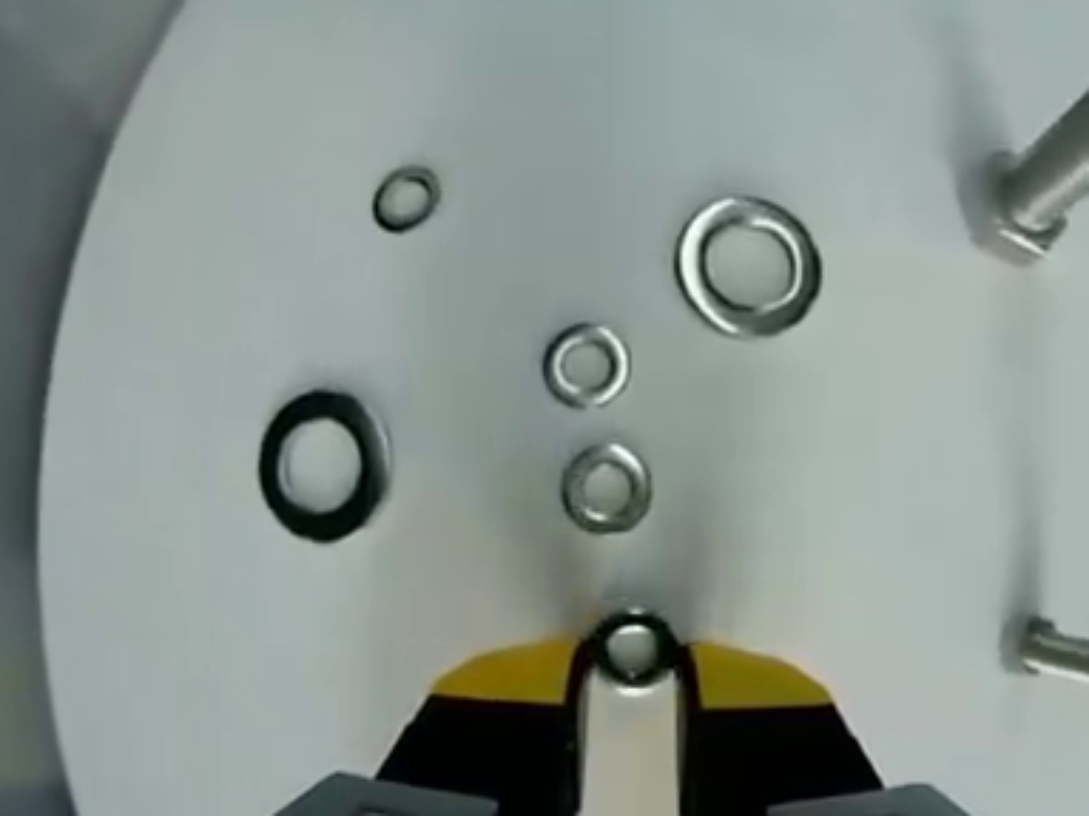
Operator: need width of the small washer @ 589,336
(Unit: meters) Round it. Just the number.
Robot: 0.02
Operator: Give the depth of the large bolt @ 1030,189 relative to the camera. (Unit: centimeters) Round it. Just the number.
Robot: 12
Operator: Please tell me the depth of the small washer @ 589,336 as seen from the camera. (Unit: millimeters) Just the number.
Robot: 134
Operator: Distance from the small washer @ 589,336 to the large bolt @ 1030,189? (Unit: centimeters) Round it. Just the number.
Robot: 12
